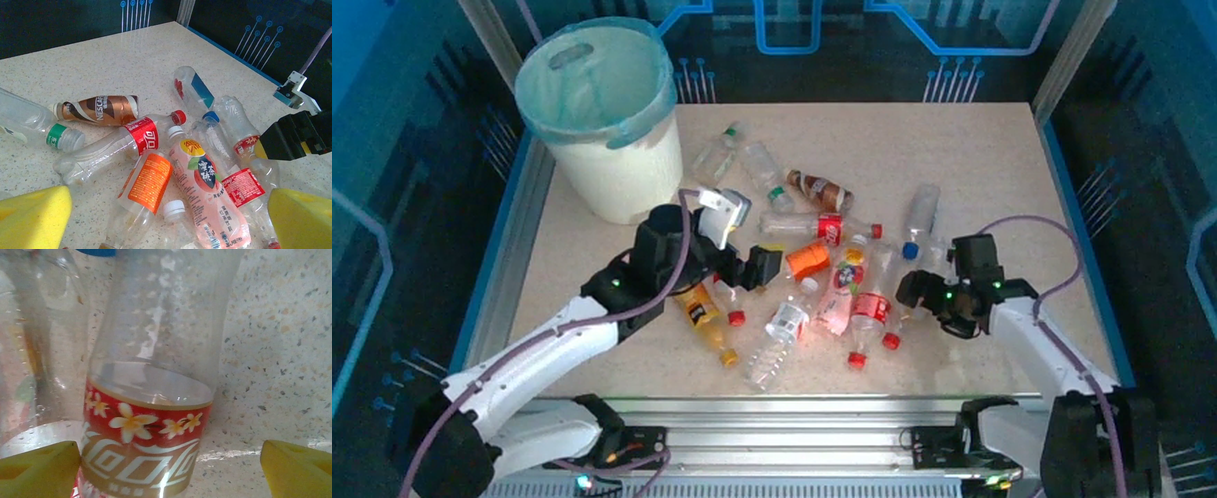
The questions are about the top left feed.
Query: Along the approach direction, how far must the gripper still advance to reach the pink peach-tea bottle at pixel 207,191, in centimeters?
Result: 14.5cm.
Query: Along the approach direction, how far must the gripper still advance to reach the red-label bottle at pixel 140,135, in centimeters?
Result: 21.1cm.
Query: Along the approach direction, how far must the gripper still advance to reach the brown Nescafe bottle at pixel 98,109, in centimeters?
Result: 25.8cm.
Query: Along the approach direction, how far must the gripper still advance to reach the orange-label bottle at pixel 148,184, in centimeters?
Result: 13.9cm.
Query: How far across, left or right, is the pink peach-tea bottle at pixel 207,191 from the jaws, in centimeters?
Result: About 5.5cm right.
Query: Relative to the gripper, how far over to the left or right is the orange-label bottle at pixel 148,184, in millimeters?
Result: My estimate is 28mm left.
